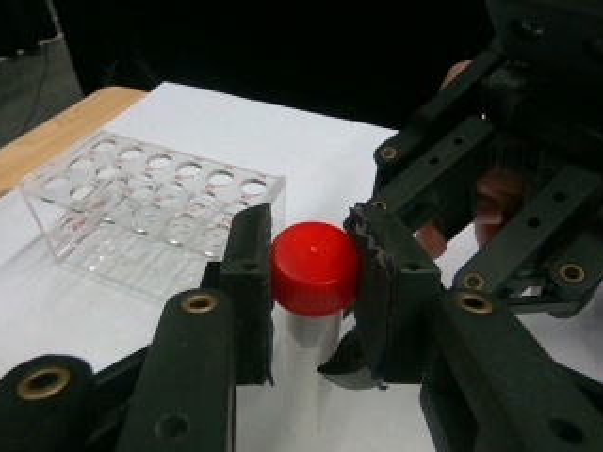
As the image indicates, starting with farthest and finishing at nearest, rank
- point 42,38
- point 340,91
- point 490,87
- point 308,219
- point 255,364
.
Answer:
point 42,38 > point 340,91 > point 308,219 > point 490,87 > point 255,364

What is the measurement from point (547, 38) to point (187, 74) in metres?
1.317

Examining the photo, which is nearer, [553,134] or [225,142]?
[553,134]

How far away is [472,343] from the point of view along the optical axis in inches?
2.54

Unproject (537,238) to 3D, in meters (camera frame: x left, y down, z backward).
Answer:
(-0.062, 0.003, -0.111)

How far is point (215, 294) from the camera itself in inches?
2.79

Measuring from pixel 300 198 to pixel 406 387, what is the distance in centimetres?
18.1

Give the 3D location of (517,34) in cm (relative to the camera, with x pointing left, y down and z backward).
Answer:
(-6.4, -5.7, -12.7)

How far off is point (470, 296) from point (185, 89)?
1.649ft

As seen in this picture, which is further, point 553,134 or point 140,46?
point 140,46

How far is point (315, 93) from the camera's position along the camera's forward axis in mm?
996

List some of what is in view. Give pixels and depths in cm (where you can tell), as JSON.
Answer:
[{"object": "red screw cap", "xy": [311, 264], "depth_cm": 9.2}, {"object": "clear plastic rack", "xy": [159, 211]}]

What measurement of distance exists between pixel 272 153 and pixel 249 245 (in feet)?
1.126

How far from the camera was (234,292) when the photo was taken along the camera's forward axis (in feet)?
0.244

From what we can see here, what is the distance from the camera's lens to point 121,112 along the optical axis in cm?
50.1

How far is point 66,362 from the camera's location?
5.8 centimetres

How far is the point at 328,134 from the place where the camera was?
0.445 m

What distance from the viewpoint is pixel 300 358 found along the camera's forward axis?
11.9cm
